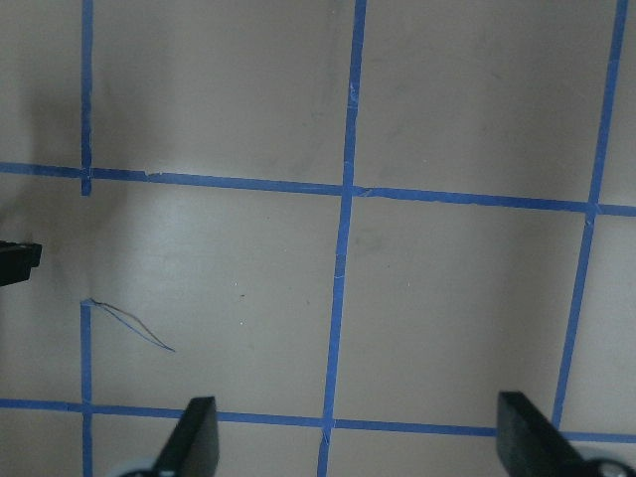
Quick one: depth of the point at (466,108)? 43.0 cm
How far is the point at (281,283) from where the picture was taken? 45.5 cm
What is the distance between the camera and the point at (276,329)? 46.3 cm
Where along the depth axis is the point at (385,439), counting from the camera? 48.4 cm
Can you tell how far the point at (478,375) is from the camera? 47.4 cm
Range to the point at (538,118)? 43.2 cm
If you stretched a string from the point at (276,329) straight to the point at (478,375), how long would it be? 21.2 cm
